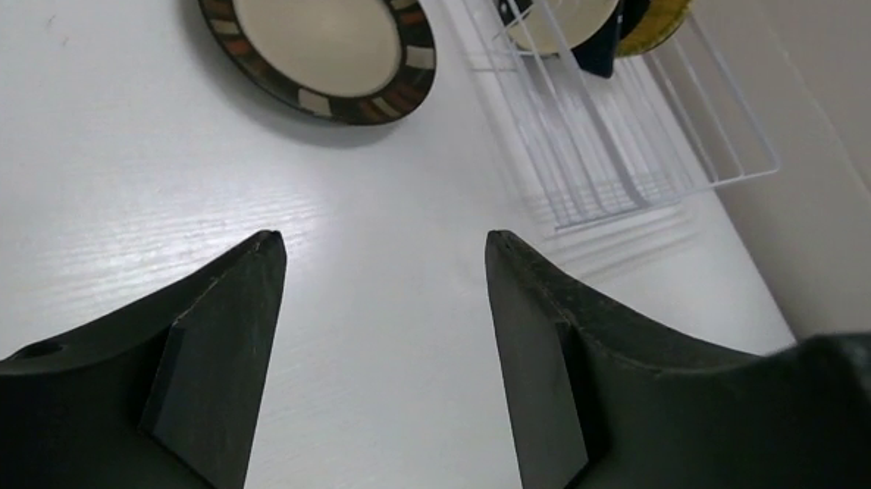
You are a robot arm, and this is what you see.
tool tip to the black-rimmed cream plate near (320,22)	38.7 centimetres
